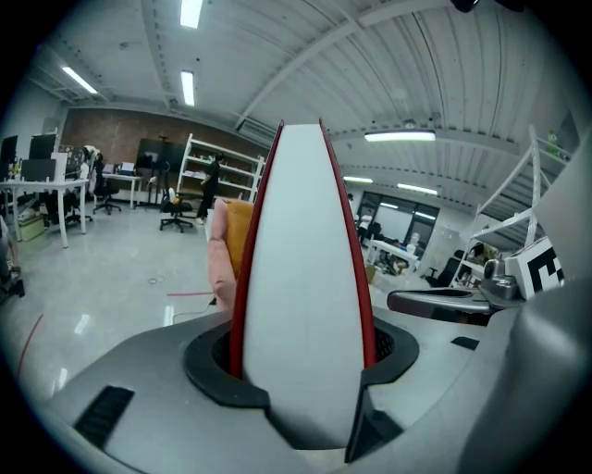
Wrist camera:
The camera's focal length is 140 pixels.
**Question:** Tell me how far it is between the surface at 371,192 and the surface at 382,267.
**Answer:** 3.35 m

**Question:** Tell me how far it is between the surface at 222,201 and the surface at 361,187.
**Answer:** 5.74 m

**Question:** Tell me how far it is between the surface at 287,117 and the surface at 374,155.
**Answer:** 2.41 m

**Question:** Give the depth of the surface at 395,151 relative to the camera.
**Answer:** 2.55 m

**Question:** camera to the surface at 361,187 distance pls
**Answer:** 5.35 m

**Question:** What's the camera depth reading for the surface at 382,267?
**Answer:** 3.15 m

